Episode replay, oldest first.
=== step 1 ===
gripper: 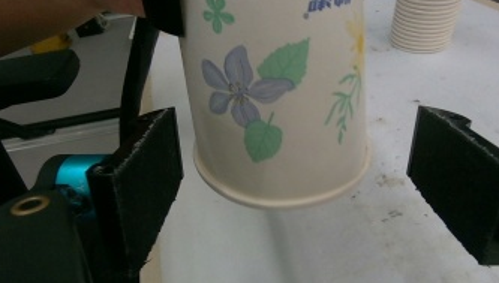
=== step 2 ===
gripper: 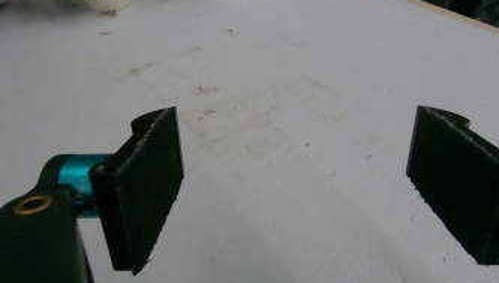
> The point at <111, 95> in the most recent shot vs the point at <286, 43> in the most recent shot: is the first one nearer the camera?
Yes
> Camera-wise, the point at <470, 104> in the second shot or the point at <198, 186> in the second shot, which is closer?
The point at <198, 186> in the second shot
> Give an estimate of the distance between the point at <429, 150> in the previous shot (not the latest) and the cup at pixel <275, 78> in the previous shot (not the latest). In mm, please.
Approx. 54 millimetres
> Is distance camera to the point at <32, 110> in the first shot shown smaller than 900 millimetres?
No
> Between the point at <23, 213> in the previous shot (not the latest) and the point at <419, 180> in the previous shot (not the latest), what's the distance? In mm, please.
Approx. 111 millimetres
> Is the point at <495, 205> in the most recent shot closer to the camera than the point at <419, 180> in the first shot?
Yes
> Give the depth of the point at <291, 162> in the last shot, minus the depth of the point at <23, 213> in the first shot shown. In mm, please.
157 millimetres
